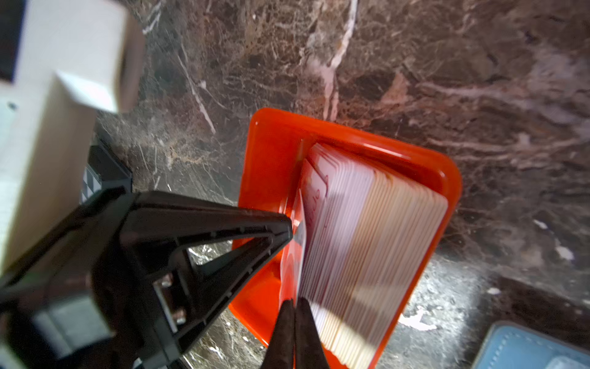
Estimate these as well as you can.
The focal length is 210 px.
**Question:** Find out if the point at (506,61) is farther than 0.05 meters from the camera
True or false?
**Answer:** True.

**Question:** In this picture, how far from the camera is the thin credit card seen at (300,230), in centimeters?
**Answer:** 10.9 centimeters.

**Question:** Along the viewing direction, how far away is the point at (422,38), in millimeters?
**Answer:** 98 millimeters.

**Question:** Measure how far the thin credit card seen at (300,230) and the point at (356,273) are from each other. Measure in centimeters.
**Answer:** 3.4 centimeters.

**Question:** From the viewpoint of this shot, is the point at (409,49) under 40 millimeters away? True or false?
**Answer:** False.

